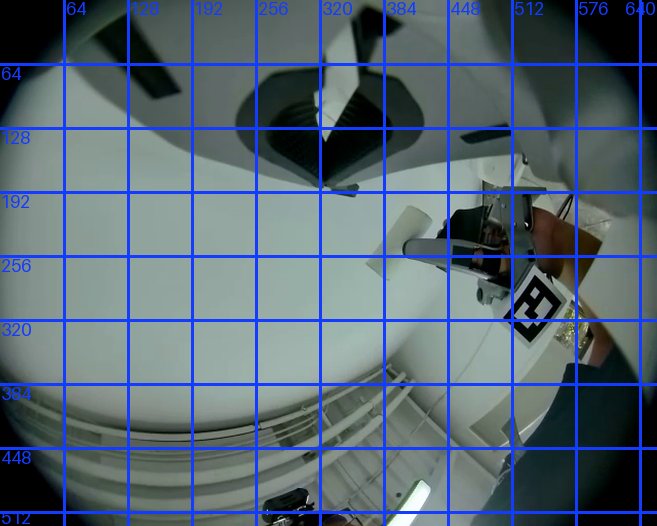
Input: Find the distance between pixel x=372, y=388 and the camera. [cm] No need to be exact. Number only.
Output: 169
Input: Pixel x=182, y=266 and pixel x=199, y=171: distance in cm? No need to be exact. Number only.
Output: 19
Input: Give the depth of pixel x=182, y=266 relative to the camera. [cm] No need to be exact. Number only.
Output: 25
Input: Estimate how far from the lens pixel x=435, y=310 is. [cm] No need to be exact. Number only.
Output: 170
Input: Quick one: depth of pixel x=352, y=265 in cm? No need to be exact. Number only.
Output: 51
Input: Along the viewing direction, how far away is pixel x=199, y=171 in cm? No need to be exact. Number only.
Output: 20
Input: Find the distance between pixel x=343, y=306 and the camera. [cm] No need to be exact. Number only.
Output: 60
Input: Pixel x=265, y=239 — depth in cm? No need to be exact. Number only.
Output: 33
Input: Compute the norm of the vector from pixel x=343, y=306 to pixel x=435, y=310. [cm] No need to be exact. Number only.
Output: 180
